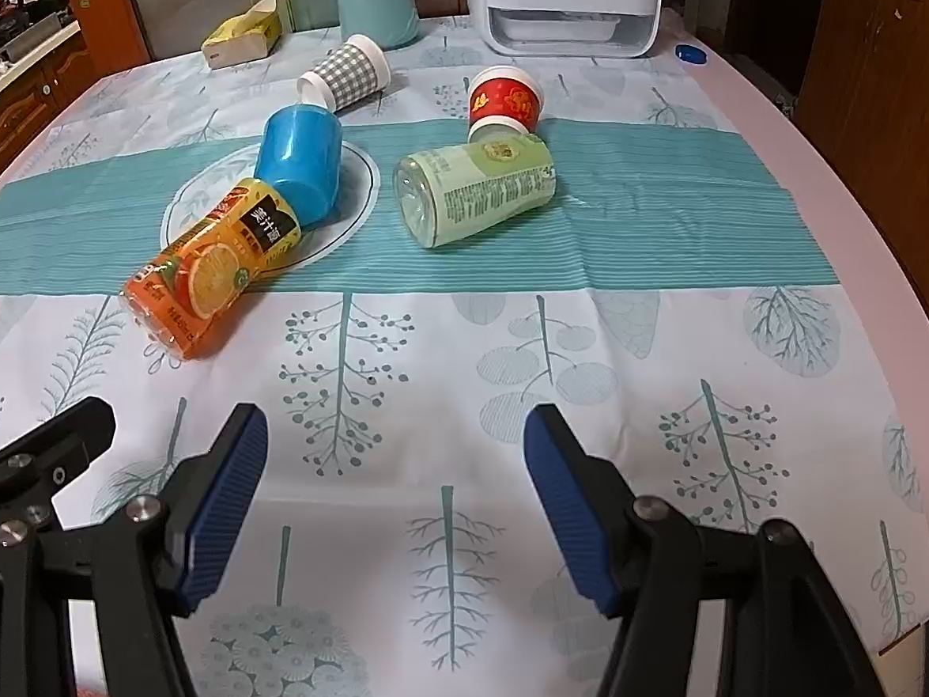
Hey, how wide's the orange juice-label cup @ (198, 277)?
55 millimeters
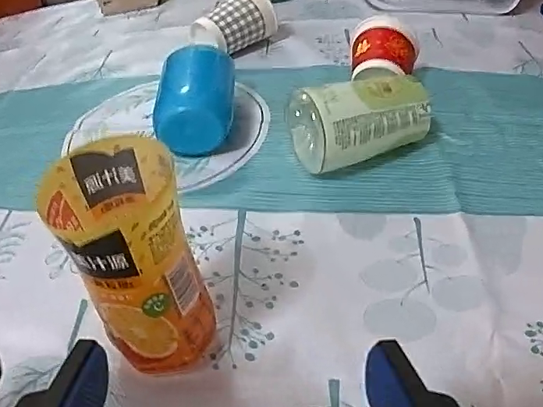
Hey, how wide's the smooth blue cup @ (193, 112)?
65 millimeters
